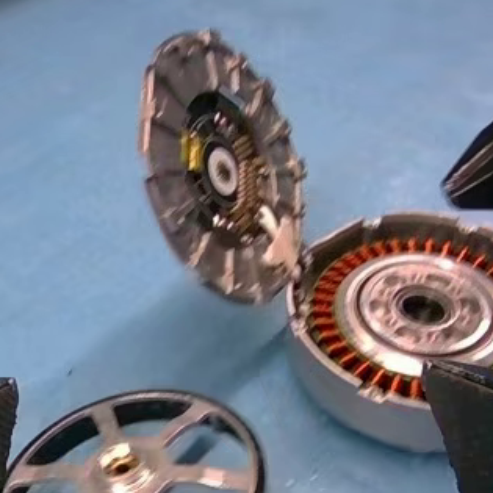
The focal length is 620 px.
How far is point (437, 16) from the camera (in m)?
0.40
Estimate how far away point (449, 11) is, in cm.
40.1
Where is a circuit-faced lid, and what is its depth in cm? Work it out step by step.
Position in the image: (224, 183)
Endpoints: (172, 36), (269, 298)
Span in the image = √((269 − 172)² + (298 − 36)²) = 279 px
Actual span ≈ 9.1 cm
Distance = focal length × actual span / span in the image = 620 × 9.1 / 279 = 20.2 cm
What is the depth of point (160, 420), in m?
0.22
